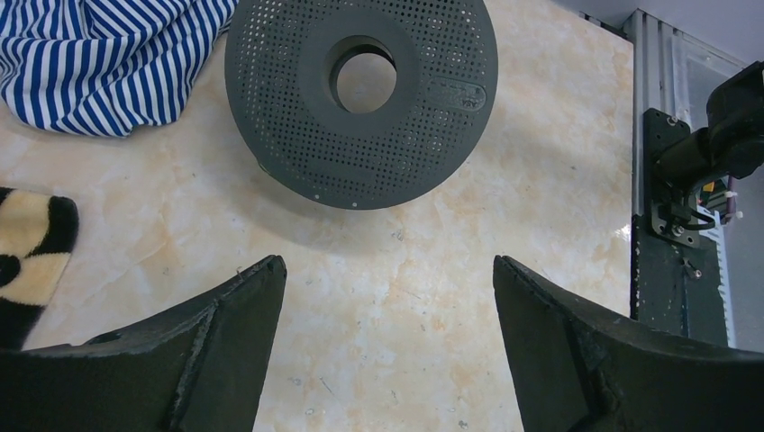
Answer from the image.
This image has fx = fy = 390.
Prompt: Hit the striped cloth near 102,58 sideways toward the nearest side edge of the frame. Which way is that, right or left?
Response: left

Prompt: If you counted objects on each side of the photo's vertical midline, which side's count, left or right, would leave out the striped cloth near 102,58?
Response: right

